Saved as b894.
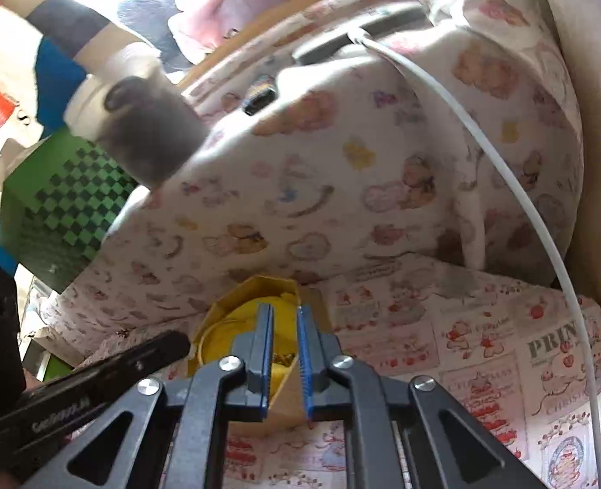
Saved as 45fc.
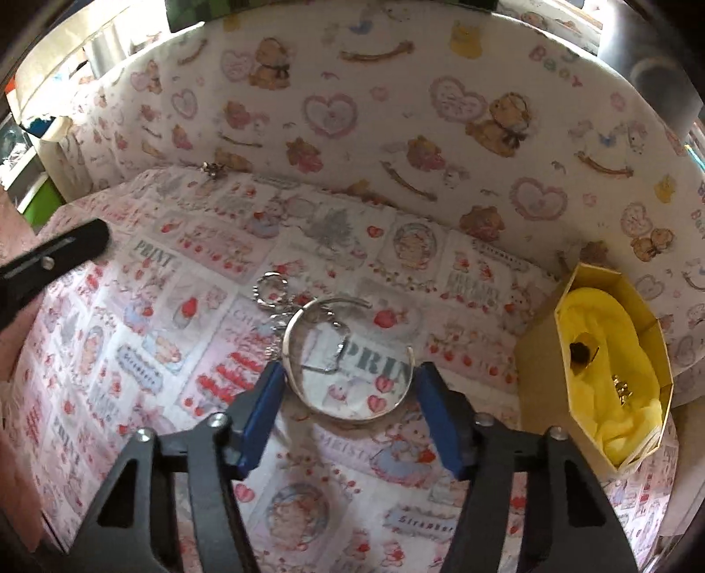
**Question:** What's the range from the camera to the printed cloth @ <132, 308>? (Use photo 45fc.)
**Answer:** 136 millimeters

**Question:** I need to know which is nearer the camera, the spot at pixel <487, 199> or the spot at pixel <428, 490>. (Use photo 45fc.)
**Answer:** the spot at pixel <428, 490>

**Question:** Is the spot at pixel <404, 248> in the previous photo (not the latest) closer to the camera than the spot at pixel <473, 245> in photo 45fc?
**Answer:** nope

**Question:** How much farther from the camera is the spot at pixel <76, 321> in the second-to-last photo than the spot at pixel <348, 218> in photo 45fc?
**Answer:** 214 millimeters

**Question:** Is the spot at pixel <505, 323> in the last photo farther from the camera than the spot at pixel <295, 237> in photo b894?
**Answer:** nope

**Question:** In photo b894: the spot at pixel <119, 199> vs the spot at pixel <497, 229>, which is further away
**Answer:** the spot at pixel <119, 199>

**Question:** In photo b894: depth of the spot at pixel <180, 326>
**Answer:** 300 millimeters

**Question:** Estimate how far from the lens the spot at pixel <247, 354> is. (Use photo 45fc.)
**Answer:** 130 millimeters

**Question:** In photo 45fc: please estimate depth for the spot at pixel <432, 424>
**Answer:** 92 millimeters

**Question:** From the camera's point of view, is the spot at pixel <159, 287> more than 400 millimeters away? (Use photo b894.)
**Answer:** nope

